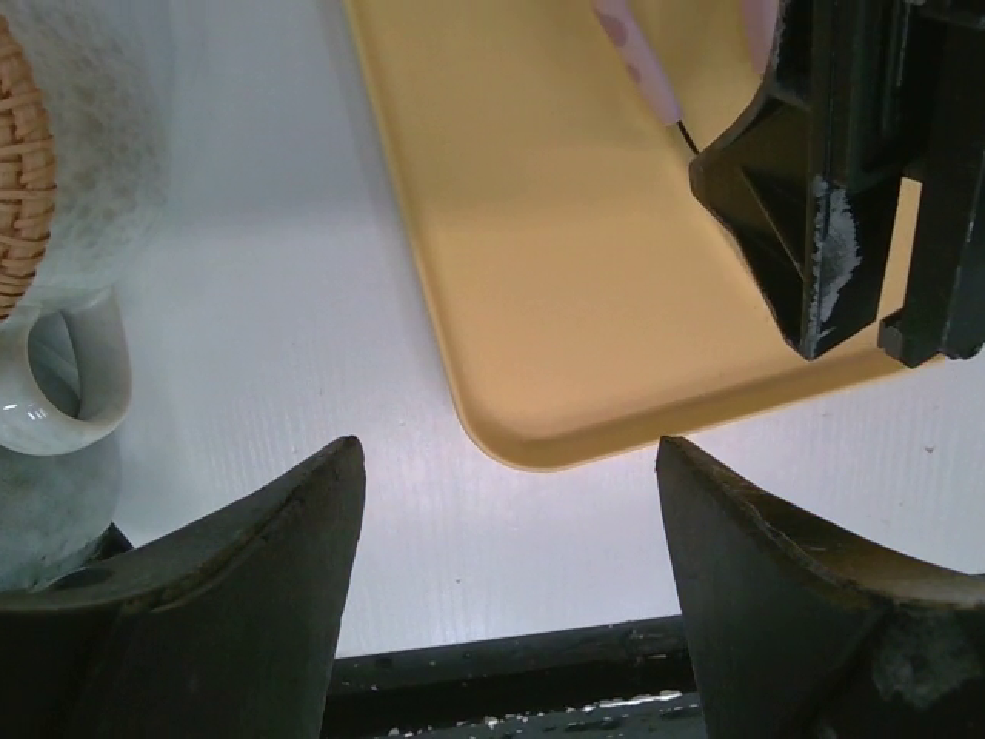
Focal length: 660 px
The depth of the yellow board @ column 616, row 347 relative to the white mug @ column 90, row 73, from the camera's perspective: farther.
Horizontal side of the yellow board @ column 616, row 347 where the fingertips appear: left
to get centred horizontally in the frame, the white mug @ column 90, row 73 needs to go right.
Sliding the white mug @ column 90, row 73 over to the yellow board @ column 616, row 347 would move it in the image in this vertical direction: down.
